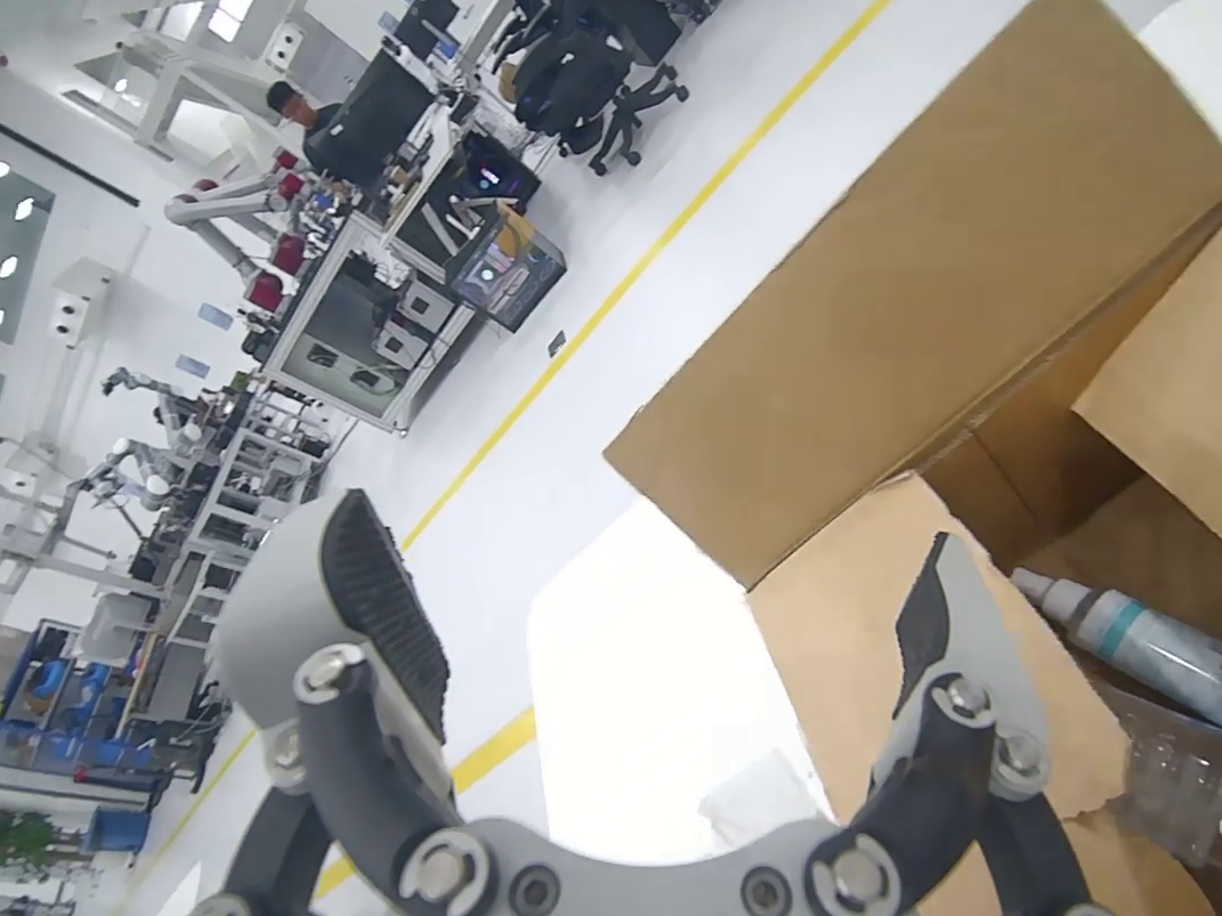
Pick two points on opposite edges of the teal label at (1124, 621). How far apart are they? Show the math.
Actual size: about 3.7 cm
Opposite edges: (1099, 656), (1138, 602)
Size in pixels = sqrt((1138 - 1099)^2 + (656 - 602)^2) = 67 px
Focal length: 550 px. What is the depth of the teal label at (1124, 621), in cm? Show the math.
Depth = focal length * actual size / size in pixels = 550 * 3.7 / 67 = 30.4 cm
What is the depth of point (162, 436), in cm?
447.7
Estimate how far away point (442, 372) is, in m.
3.484
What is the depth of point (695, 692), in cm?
52.5
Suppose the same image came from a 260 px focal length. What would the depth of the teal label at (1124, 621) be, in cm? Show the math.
Depth = focal length * actual size / size in pixels = 260 * 3.7 / 67 = 14.4 cm
